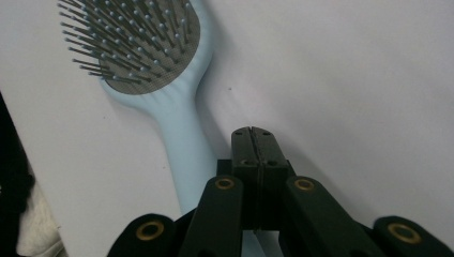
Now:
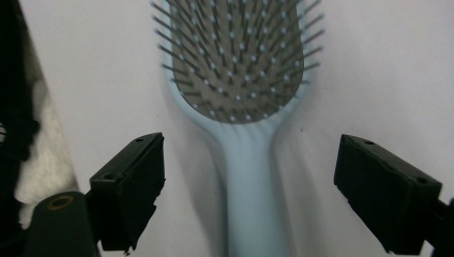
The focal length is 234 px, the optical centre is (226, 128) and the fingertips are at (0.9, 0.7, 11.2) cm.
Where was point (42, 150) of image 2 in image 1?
[37, 200]
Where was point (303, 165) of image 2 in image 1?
[238, 116]
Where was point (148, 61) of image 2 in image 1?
[89, 79]
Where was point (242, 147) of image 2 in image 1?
[164, 106]
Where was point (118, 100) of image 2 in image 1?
[71, 115]
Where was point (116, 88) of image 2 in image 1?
[68, 106]
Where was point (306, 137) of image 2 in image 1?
[236, 93]
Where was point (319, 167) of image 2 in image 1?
[253, 113]
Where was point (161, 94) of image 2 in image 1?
[105, 99]
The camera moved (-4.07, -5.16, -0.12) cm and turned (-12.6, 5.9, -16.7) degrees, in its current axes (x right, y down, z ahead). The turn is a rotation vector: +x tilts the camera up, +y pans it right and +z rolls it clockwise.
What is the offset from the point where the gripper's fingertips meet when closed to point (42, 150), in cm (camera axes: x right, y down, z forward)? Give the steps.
Same point in image 1: (37, 200)
Lens distortion: small
Corrected for the turn = (37, 200) rotated by (12.6, -5.9, 16.7) degrees = (-9, 87)
Disparity in y = 87 - 150 = -63 px
Pixels from centre = 87 - 128 = -41 px
Depth = (focal length * move down - pixels from centre * move ahead) / disparity = (234 * (-5.16) - (-41) * (-0.12)) / (-63) = (-1207.44 - 4.92) / (-63) = -1212.36 / (-63) = 19.2 cm
Right of the camera ~ -15.3 cm
Down from the camera ~ 1.8 cm
From the fingertips = (right, down, depth) - fingertips = (-15.3, 1.8, 19.2) - (0.9, 0.7, 11.2) = (-16.2, 1.1, 8.0) cm
Is that point where the fingertips would close? no
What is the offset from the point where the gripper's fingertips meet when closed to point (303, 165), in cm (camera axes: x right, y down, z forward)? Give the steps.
Same point in image 1: (238, 116)
Lens distortion: small
Corrected for the turn = (238, 116) rotated by (12.6, -5.9, 16.7) degrees = (225, 64)
Disparity in y = 64 - 165 = -101 px
Pixels from centre = 64 - 128 = -64 px
Depth = (focal length * move down - pixels from centre * move ahead) / disparity = (234 * (-5.16) - (-64) * (-0.12)) / (-101) = (-1207.44 - 7.68) / (-101) = -1215.12 / (-101) = 12.0 cm
Right of the camera = (x - centre x) * depth / focal length = (303 - 226) * 12.0 / 234 = 3.9 cm
Down from the camera = (y - centre y) * depth / focal length = (165 - 128) * 12.0 / 234 = 1.9 cm
From the fingertips = (right, down, depth) - fingertips = (3.9, 1.9, 12.0) - (0.9, 0.7, 11.2) = (3.0, 1.2, 0.8) cm
Is that point where the fingertips would close? maybe
